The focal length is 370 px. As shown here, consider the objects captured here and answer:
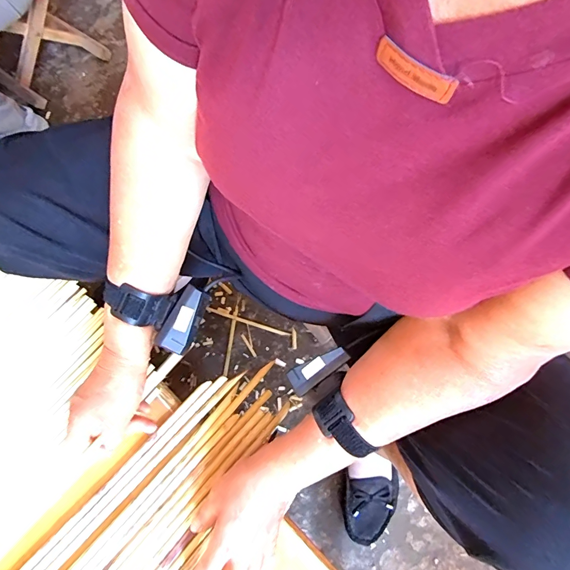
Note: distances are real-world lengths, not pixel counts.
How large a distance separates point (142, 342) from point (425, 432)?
0.28 m

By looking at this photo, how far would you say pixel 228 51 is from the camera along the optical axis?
0.20 meters

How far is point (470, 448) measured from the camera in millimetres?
303

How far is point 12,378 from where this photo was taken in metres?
0.47

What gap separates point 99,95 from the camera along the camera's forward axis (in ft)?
3.22

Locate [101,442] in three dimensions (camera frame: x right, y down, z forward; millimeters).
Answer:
(-196, 169, 395)

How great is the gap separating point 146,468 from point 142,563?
9.2cm

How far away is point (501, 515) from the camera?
264 millimetres

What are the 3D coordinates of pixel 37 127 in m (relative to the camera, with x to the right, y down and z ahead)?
(-0.592, -0.378, 0.887)

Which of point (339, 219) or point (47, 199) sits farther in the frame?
point (47, 199)

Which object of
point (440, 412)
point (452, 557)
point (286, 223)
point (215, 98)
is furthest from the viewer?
point (452, 557)

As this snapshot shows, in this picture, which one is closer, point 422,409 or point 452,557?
point 422,409

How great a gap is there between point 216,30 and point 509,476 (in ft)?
1.14

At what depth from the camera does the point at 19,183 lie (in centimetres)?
33.6

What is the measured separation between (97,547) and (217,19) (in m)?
0.50

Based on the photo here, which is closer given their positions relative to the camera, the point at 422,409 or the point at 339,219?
the point at 339,219

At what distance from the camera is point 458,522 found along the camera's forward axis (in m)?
0.29

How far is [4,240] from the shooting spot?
0.35 m

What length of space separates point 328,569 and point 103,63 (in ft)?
3.98

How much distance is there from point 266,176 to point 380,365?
19.6cm

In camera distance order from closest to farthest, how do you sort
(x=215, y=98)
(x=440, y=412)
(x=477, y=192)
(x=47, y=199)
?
(x=477, y=192) < (x=215, y=98) < (x=440, y=412) < (x=47, y=199)

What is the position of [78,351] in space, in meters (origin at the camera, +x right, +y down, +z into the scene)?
(-0.269, 0.087, 0.482)

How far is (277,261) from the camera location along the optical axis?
1.178 feet
